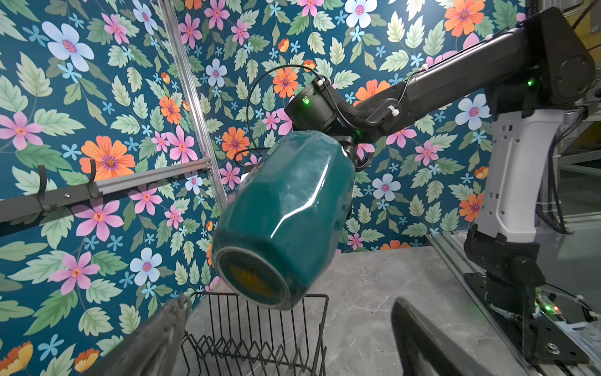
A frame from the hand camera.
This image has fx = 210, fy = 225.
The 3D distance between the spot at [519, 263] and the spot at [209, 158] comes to 0.867 metres.
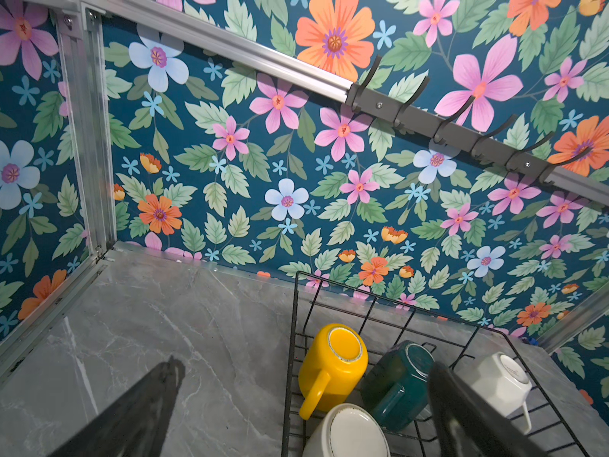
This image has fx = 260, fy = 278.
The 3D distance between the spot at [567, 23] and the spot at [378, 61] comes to 0.305 metres.
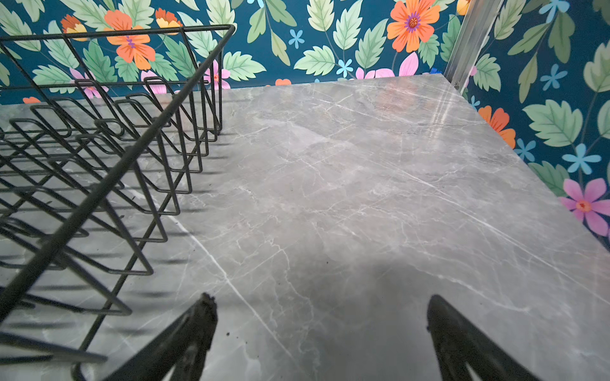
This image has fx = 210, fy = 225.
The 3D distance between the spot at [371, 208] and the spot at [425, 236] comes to 0.053 metres.
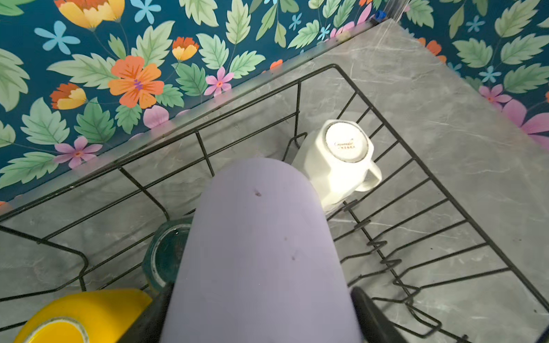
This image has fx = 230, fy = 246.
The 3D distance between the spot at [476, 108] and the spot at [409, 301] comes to 0.371 metres.
